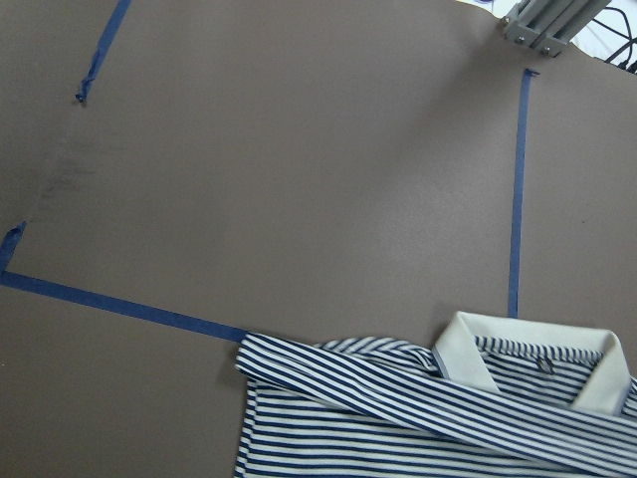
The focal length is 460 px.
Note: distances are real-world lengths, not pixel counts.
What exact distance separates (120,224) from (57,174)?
0.202 ft

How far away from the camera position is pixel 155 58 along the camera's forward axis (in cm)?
40.0

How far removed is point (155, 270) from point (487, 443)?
0.938ft

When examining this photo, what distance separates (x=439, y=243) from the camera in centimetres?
40.9

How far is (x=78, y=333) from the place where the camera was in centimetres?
32.2

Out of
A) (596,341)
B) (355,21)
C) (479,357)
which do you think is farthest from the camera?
(355,21)

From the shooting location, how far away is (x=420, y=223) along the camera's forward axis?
16.16 inches

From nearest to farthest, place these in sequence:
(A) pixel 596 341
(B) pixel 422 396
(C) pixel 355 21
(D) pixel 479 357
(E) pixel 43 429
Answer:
(E) pixel 43 429 < (B) pixel 422 396 < (D) pixel 479 357 < (A) pixel 596 341 < (C) pixel 355 21

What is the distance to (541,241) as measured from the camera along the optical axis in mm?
436

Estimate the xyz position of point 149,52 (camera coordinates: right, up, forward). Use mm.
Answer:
(-147, 164, 401)

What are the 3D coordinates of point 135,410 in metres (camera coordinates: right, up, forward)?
(-0.125, -0.115, 0.316)

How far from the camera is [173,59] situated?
15.90 inches

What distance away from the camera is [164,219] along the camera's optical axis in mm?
360

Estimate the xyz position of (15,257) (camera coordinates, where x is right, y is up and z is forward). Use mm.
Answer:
(-215, -11, 327)

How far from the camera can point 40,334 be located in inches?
12.44

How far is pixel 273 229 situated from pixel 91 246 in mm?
136

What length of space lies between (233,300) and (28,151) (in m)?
0.192

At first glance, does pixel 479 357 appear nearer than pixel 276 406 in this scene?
No

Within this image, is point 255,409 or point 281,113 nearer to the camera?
point 255,409

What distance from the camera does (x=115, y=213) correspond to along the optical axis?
353mm

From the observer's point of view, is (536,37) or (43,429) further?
(536,37)

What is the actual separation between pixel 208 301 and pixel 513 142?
333 millimetres

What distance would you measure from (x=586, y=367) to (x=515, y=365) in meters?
0.071
